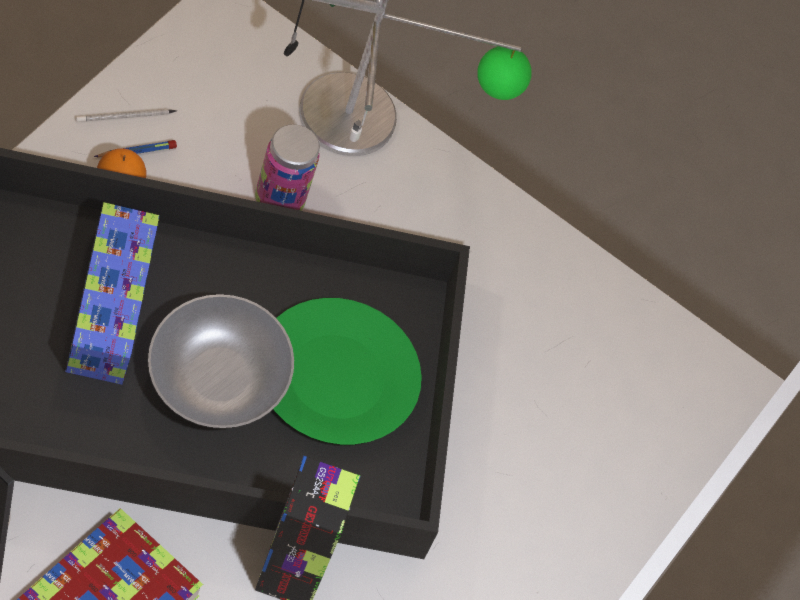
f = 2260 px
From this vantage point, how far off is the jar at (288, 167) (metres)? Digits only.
2.77
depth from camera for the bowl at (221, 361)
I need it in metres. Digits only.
2.71
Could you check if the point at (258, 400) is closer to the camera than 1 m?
No
